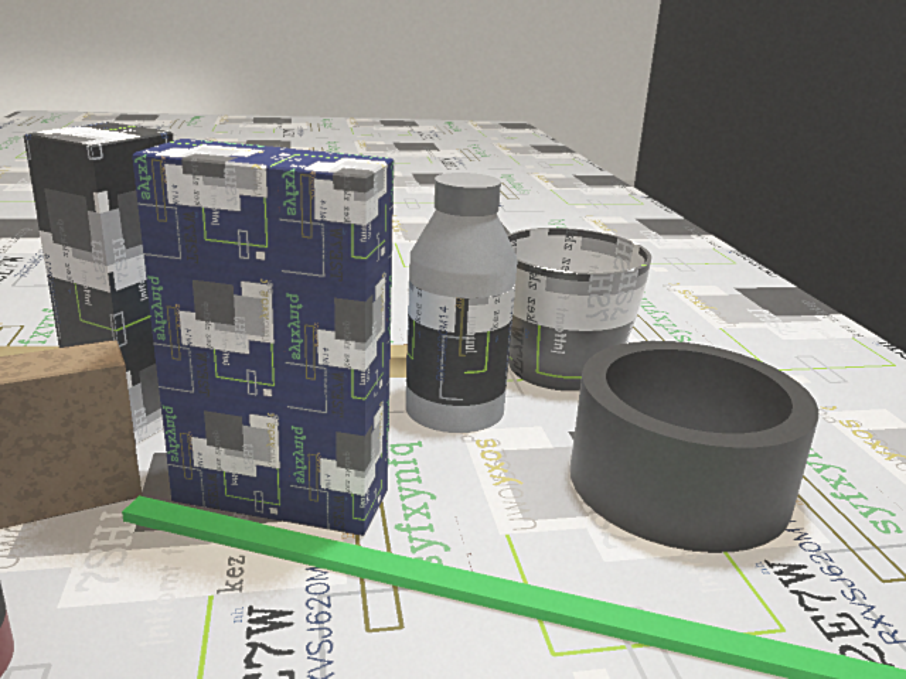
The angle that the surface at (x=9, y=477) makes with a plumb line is 0 degrees.
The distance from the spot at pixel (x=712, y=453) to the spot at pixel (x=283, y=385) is 159 millimeters.
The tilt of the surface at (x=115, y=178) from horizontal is 90 degrees.
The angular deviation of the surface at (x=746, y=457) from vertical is 0 degrees.
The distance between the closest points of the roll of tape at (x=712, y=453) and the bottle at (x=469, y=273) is 43 millimeters.
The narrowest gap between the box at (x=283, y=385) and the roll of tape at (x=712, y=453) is 81 millimeters.
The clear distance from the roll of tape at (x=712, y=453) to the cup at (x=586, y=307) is 32 millimeters.
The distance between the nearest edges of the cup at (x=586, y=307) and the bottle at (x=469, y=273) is 15 millimeters.
